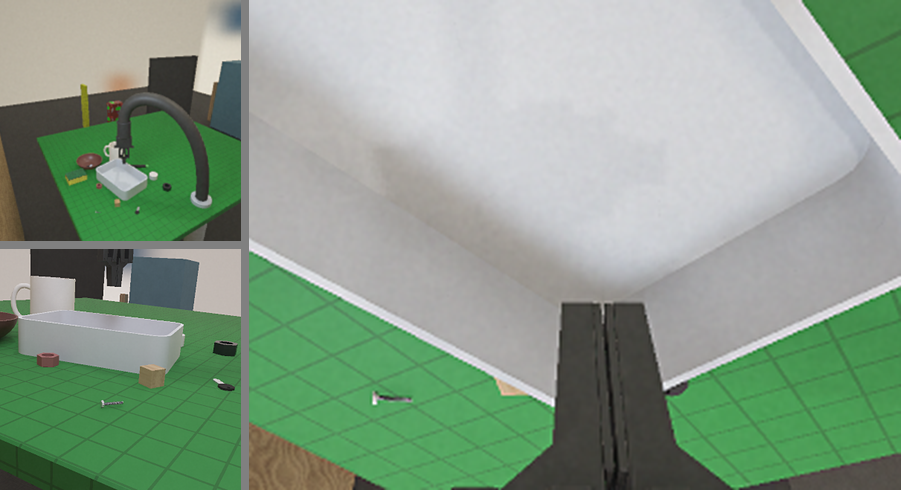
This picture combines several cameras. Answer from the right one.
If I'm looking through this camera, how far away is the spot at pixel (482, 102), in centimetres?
20.2 centimetres.

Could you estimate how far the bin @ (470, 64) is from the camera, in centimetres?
19.0 centimetres.

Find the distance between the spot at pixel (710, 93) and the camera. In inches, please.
8.0 inches.

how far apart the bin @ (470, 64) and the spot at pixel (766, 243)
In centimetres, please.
13.9 centimetres.

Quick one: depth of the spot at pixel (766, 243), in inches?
9.7 inches.

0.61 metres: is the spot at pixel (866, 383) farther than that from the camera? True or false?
False.

